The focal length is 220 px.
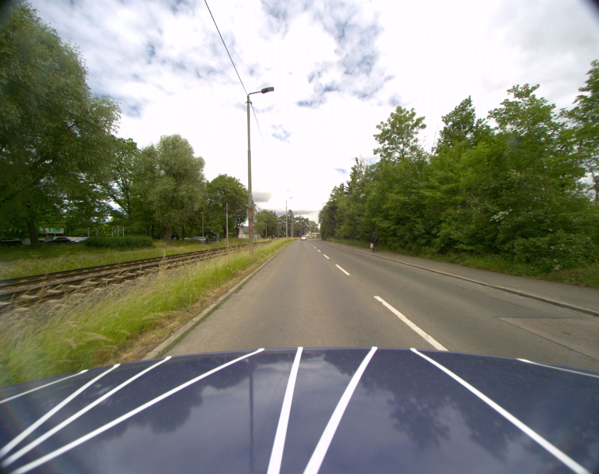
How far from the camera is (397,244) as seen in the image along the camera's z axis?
16450 mm

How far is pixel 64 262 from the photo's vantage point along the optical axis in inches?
578

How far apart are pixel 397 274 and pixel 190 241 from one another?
45910mm

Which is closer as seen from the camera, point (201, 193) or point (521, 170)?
point (521, 170)

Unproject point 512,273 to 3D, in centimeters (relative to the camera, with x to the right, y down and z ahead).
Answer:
(750, 129, 770)

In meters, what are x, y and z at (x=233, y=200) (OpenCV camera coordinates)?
(-14.93, -8.12, 49.42)

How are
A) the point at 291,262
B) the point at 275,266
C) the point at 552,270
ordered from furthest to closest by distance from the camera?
1. the point at 291,262
2. the point at 275,266
3. the point at 552,270

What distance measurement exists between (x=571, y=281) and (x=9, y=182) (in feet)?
96.1

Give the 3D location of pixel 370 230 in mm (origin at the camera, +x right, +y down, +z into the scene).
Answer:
(7156, -661, 22211)

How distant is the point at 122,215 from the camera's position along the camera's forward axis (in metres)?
35.3

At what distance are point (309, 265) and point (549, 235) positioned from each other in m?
9.33

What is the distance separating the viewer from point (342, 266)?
1161 cm

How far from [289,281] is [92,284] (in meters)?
8.13

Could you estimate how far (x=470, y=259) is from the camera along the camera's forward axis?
396 inches

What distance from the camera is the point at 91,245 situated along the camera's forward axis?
23038mm

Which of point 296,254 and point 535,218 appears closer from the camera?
point 535,218

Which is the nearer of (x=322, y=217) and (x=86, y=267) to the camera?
(x=86, y=267)

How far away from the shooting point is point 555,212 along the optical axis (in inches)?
284

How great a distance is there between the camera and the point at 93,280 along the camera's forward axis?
9444 mm

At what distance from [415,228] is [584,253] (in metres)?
7.53

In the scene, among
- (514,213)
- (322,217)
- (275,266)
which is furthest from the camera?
(322,217)

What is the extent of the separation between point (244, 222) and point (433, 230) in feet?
191

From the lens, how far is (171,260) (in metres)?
17.2
